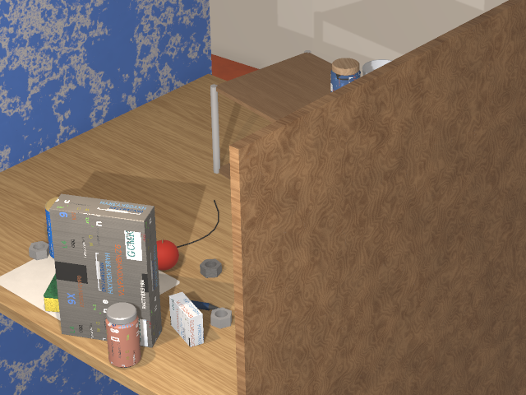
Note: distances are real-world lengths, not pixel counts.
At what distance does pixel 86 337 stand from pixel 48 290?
141 millimetres

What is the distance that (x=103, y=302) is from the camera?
301.1 centimetres

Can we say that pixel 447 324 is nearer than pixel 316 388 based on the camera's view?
No

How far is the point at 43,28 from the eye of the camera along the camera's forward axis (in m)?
3.585

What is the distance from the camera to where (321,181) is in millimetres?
2659

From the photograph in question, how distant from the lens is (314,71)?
356.7cm

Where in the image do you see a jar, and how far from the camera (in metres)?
(122,335), 2.937 metres

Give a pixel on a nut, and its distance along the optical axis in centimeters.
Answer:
[210,268], 323.3 centimeters

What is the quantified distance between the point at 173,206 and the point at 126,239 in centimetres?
57.1

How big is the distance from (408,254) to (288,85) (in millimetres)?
695

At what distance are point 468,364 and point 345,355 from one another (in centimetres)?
45.6

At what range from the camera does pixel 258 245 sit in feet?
8.489

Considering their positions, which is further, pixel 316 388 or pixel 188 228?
pixel 188 228

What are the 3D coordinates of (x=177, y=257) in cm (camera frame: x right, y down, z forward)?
(-17.5, 12.1, 325.0)

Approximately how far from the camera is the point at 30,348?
3911 mm

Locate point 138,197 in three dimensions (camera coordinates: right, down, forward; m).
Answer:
(-0.275, -0.001, 3.528)

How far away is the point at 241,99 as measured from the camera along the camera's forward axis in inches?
135.83

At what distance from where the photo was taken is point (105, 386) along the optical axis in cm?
417.4

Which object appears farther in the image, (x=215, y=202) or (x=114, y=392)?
(x=114, y=392)
